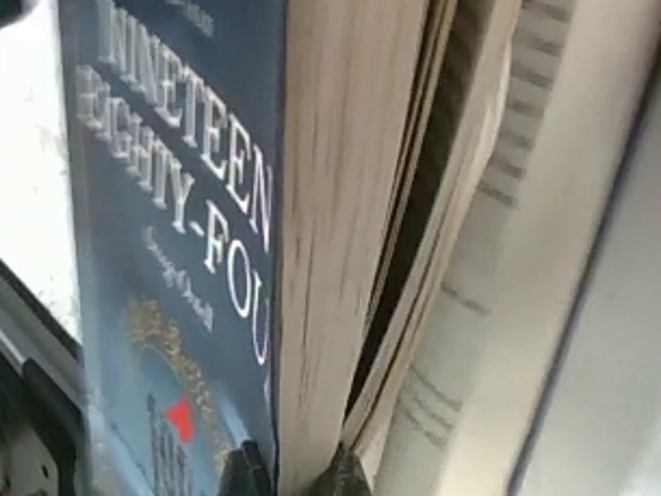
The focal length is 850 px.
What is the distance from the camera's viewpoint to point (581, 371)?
14.8 cm

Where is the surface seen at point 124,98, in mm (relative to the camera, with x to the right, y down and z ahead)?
(-39, -28, 165)

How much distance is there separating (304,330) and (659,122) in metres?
0.062

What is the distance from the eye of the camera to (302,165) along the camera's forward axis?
0.119 metres

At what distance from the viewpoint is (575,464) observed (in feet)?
0.501

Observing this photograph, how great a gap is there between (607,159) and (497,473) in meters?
0.067

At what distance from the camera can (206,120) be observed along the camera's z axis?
13.5 centimetres

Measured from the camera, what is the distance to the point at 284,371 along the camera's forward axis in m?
0.126

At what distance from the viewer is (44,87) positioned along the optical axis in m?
0.288

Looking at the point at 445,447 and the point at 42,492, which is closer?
the point at 445,447

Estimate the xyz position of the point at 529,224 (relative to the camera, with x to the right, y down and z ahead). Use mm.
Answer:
(35, -4, 151)

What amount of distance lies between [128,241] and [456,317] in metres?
0.069

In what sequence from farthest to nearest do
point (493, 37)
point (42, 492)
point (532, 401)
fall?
point (42, 492), point (532, 401), point (493, 37)

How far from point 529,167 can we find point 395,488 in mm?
83

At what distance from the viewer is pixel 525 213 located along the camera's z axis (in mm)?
152

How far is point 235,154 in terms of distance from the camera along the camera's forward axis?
0.420 ft

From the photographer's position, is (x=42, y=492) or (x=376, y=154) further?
(x=42, y=492)

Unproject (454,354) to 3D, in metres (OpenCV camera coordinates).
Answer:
(0.025, 0.022, 0.170)

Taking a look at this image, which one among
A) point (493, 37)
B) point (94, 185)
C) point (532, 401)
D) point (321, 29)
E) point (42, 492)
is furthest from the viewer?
point (42, 492)

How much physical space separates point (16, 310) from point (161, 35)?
24.4cm

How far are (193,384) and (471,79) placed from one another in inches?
2.85

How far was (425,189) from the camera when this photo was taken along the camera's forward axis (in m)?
0.145

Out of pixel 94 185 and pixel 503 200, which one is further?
pixel 94 185
